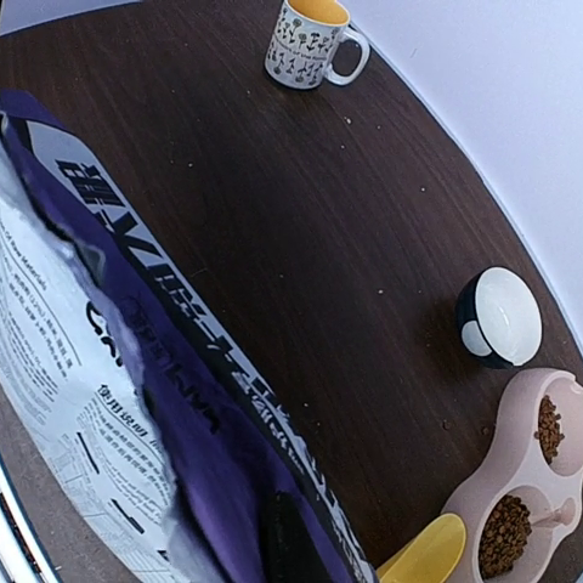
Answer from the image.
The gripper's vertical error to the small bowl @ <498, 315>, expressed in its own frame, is 11.6 centimeters down.
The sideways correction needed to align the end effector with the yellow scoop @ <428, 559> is 15.4 centimeters right.
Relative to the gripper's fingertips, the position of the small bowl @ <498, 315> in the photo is higher.
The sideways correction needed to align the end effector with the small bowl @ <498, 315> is 28.8 centimeters right.
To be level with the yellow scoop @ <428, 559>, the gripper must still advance 11.0 centimeters.
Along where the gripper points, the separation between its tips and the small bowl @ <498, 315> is 32.3 centimeters.
